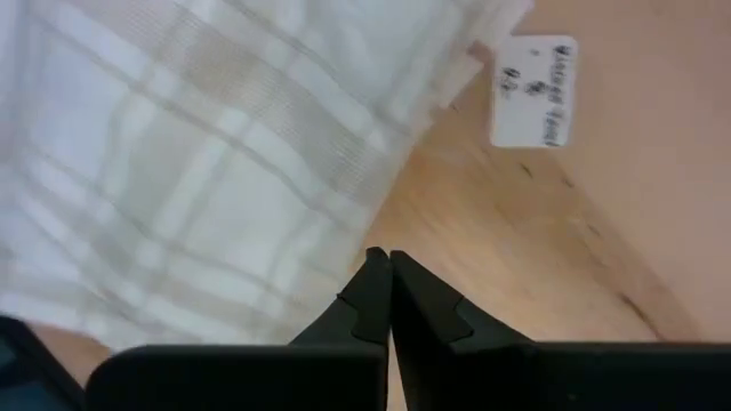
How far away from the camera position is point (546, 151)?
0.176m

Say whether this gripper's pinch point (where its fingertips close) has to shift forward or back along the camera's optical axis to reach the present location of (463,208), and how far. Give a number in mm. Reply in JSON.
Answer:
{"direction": "forward", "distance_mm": 76}

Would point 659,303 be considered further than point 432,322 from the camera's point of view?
Yes

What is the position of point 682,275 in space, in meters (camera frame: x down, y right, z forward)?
(0.033, 0.155, 0.177)

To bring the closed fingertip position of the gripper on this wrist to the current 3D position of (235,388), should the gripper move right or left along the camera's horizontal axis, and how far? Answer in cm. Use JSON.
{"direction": "left", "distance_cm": 2.3}

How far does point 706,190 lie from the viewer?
0.557ft

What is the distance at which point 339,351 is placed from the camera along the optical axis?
3.5 centimetres

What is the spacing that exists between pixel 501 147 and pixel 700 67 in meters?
0.090

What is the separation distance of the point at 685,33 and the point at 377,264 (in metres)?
0.178

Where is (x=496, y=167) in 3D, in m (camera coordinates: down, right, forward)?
(-0.019, 0.065, 0.180)

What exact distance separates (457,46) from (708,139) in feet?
0.399

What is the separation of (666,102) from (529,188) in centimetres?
7.0

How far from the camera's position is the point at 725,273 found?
0.573 feet

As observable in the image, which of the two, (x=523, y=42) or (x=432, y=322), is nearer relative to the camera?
(x=432, y=322)

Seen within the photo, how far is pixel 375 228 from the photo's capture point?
0.192 m

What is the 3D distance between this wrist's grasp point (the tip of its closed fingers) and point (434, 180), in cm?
8.5

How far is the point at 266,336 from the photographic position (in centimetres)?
19.2

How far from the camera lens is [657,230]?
0.575 ft

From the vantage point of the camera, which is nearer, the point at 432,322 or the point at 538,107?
the point at 432,322

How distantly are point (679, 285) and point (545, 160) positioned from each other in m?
0.090

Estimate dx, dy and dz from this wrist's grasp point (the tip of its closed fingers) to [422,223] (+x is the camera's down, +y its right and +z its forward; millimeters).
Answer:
(-10, 19, 79)

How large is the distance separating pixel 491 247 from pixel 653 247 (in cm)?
7.6

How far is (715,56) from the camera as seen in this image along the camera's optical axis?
0.161 m

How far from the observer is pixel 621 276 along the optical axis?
7.12 inches

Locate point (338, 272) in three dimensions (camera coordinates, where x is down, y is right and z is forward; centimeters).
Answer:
(3.4, -1.3, 19.1)
